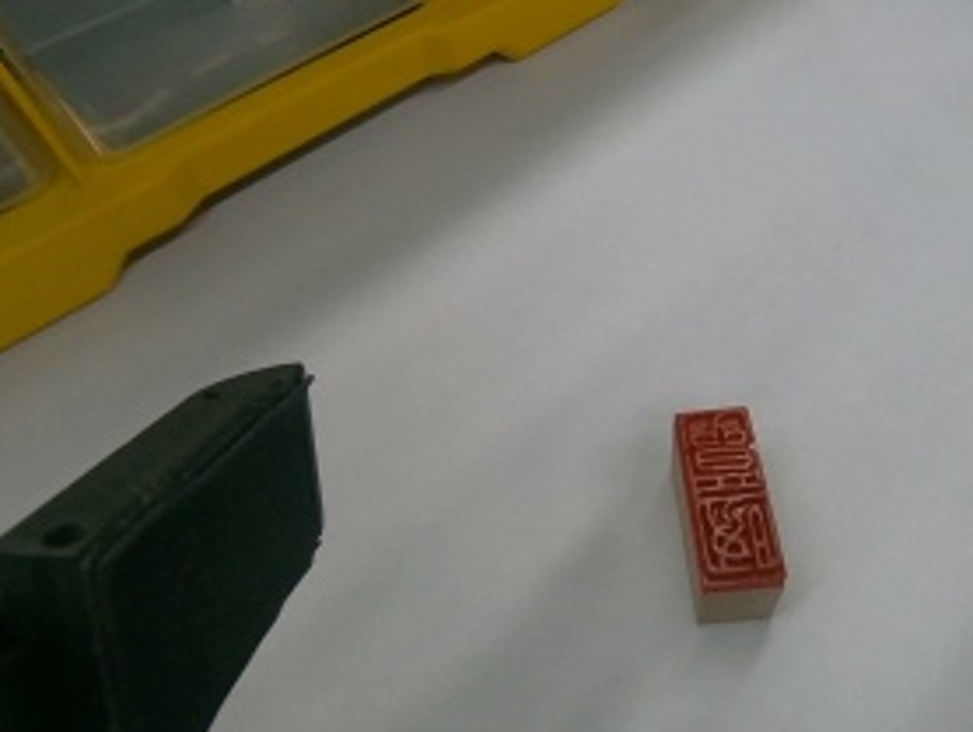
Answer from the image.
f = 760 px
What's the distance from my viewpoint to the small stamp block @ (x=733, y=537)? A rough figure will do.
Around 14 cm
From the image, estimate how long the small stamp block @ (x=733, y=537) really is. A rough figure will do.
Around 4 cm
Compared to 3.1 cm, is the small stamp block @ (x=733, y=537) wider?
Nope
